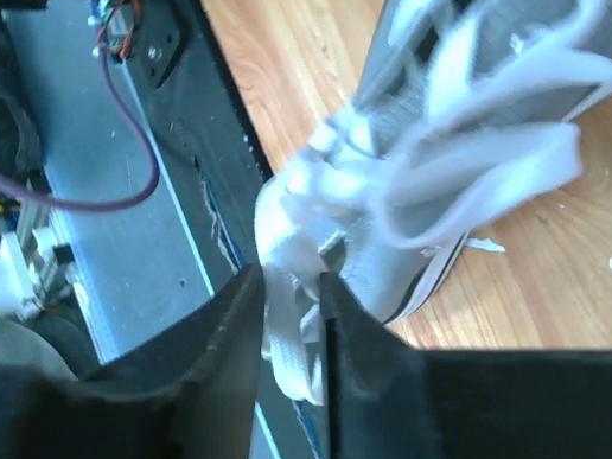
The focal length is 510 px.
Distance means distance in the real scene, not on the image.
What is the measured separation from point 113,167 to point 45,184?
0.978 feet

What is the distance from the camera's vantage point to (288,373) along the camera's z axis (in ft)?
0.460

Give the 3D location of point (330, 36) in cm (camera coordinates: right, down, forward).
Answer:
(1.2, -9.6, 24.9)

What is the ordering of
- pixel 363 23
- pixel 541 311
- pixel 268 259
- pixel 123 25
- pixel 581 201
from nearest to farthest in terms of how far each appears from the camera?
pixel 268 259 → pixel 581 201 → pixel 541 311 → pixel 363 23 → pixel 123 25

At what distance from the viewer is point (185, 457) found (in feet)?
0.227

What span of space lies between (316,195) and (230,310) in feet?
0.153

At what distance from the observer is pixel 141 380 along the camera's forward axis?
0.072 meters

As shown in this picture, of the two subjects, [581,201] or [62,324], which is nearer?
[581,201]

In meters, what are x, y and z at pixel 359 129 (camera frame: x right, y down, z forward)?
(0.016, -0.029, 0.148)

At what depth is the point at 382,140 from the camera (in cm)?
14.5

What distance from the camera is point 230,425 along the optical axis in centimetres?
10.3

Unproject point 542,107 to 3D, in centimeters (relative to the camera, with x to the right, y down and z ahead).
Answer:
(6.2, -3.2, 13.1)

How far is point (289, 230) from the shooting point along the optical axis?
0.141 m

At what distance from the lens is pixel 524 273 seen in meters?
0.199

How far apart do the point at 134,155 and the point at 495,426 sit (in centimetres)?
47.9

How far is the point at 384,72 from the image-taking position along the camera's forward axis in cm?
14.5

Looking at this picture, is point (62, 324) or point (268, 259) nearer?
point (268, 259)

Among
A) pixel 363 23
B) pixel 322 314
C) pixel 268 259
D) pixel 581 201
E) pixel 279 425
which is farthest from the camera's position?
pixel 279 425

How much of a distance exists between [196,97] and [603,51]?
289mm

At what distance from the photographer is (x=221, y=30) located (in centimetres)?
32.0

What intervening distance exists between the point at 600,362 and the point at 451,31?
0.379 ft

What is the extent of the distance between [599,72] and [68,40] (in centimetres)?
56.1

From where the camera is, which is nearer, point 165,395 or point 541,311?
point 165,395
